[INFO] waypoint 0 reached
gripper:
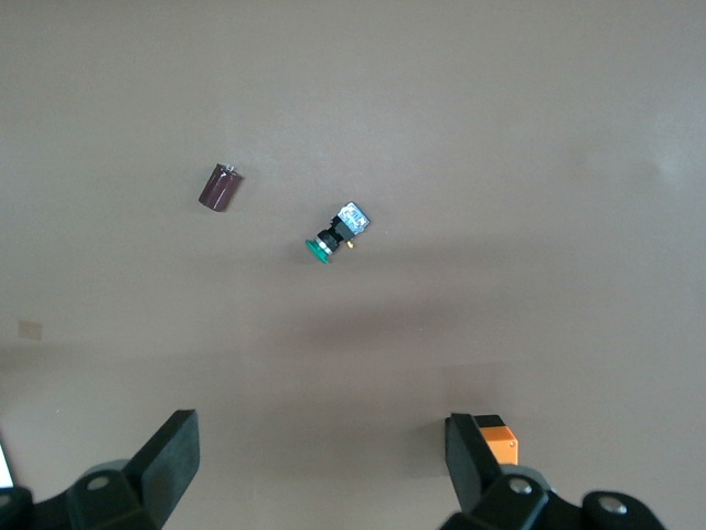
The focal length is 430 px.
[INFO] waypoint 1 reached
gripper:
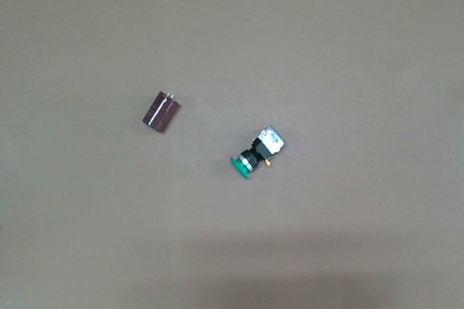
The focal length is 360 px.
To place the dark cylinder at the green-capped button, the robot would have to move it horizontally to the right in the image.
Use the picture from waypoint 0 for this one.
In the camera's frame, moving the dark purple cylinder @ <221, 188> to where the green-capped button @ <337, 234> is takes 14 cm right, 5 cm down and 1 cm forward.
